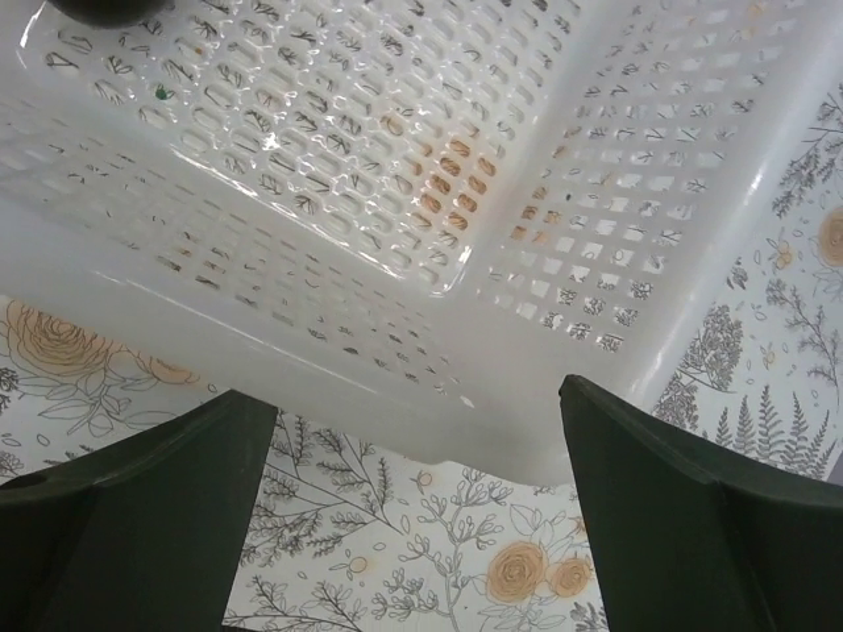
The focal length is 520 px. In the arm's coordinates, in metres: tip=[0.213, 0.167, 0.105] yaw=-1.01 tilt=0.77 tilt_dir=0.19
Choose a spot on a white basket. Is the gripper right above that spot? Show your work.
White basket: at (387, 216)
Going straight down, the gripper lands at: (417, 388)
Gap right in the picture ≈ 0.016 m (as if seen from straight overhead; perspective puts the point's pixel left of the landing spot)
Gap up in the picture ≈ 0.051 m
Picture right, in the arm's axes = (cos(yaw), sin(yaw)) = (cos(-1.01), sin(-1.01)) = (0.532, -0.847)
Picture up, in the arm's axes = (-sin(yaw), cos(yaw)) = (0.847, 0.532)
Move = gap right × picture right + gap up × picture up = 0.016 × (0.532, -0.847) + 0.051 × (0.847, 0.532) = (0.052, 0.014) m
New position = tip + move = (0.213, 0.167) + (0.052, 0.014) = (0.265, 0.181) m
Length of the move = √(0.052² + 0.014²) = 0.054 m
Lined up (within 0.02 m)? 0.054 ≥ 0.02, so no
